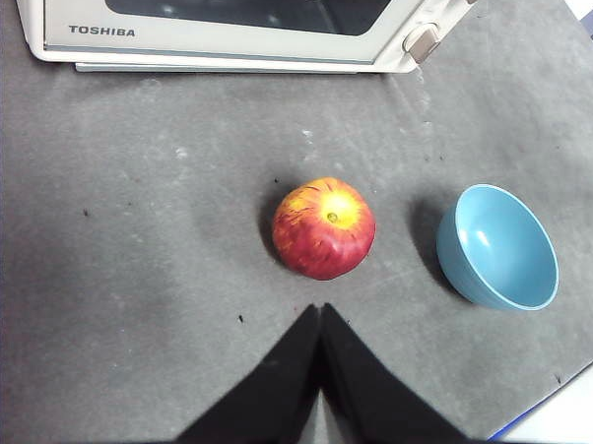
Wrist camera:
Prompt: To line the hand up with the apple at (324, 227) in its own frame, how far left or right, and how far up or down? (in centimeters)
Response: The gripper should go 0.2 cm to the right and 5.0 cm down.

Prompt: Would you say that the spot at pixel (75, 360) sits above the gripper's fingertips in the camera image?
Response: No.

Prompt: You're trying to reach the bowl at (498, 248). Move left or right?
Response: From what I can see, right.

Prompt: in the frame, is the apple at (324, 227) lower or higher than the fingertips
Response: In the frame, the apple at (324, 227) appears higher than the fingertips.

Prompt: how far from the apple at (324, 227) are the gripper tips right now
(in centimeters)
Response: Around 18.6 cm, I'd say.

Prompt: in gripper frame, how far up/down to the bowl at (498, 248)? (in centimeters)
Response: For the arm to point straight at the bowl at (498, 248), its up/down shift in the gripper's own frame is 13.0 cm down.

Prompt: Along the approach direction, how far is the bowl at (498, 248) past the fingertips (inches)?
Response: Looks like 12.4 in.

